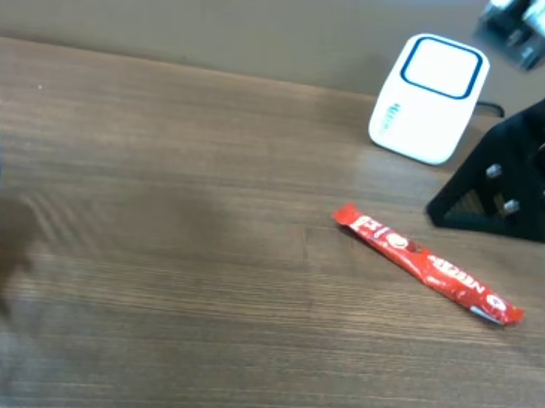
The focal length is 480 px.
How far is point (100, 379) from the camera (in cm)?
25.7
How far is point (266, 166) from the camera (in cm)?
43.9
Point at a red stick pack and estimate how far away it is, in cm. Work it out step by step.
Pixel: (440, 275)
Endpoints: (339, 212), (517, 322)
Apparent span = √((517 - 339)² + (322 - 212)²) = 209 px
True span ≈ 15.3 cm
Depth = focal length × true span / apparent span = 480 × 15.3 / 209 = 35.1 cm
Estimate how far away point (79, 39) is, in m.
0.555
